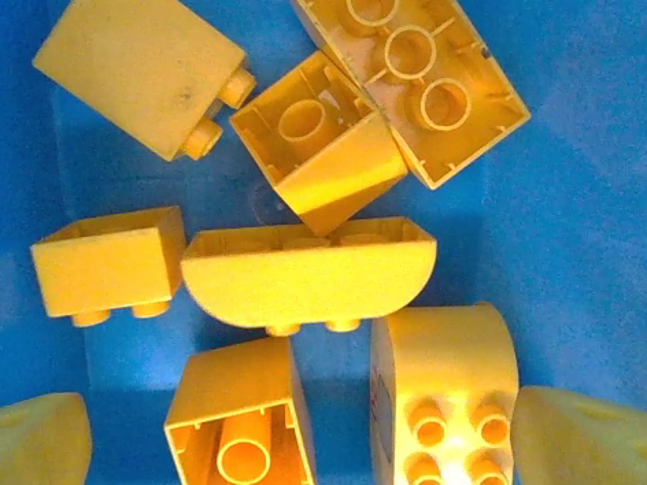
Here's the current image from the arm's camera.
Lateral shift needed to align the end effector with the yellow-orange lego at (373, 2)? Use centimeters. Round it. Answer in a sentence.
Compared with the fingertips, the yellow-orange lego at (373, 2) sits off to the side by 2cm to the right.
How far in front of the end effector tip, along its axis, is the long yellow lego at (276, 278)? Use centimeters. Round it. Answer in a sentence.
Ignoring sideways offset, the long yellow lego at (276, 278) is ahead of the fingertips along the gripper's pointing direction by 4cm.
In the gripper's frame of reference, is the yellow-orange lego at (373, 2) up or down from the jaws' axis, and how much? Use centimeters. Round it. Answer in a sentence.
For the arm to point straight at the yellow-orange lego at (373, 2), its up/down shift in the gripper's own frame is 6cm up.
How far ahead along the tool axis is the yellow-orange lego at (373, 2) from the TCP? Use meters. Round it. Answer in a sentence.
The approach depth from the fingertips to the yellow-orange lego at (373, 2) is about 0.08m.
